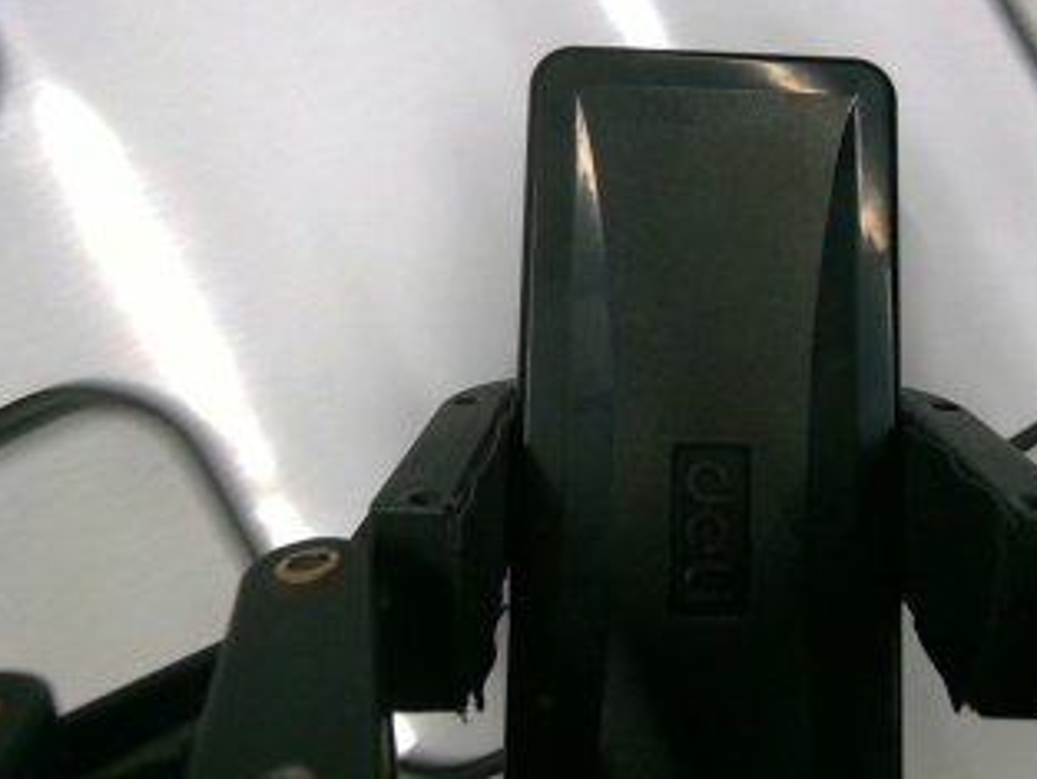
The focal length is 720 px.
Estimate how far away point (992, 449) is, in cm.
7.4
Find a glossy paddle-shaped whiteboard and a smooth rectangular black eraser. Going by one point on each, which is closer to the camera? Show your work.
Glossy paddle-shaped whiteboard: pixel (120, 233), depth ~ 11.3 cm
Smooth rectangular black eraser: pixel (710, 316), depth ~ 7.8 cm
Compare the depths: 7.8 < 11.3
Closer to the camera: smooth rectangular black eraser
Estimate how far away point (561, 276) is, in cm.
8.0
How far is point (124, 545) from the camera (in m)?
0.11
